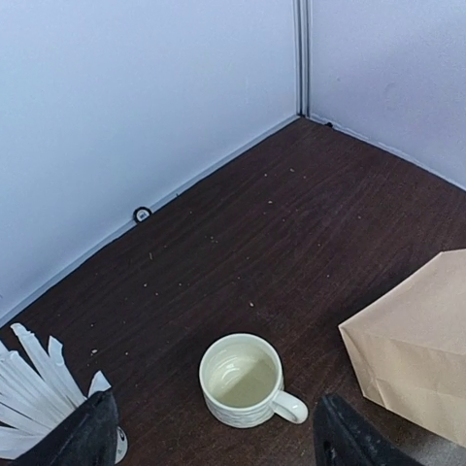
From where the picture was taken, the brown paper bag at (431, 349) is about 0.230 m away.
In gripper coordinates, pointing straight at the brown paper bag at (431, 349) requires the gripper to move down.
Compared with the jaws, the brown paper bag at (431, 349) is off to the right.
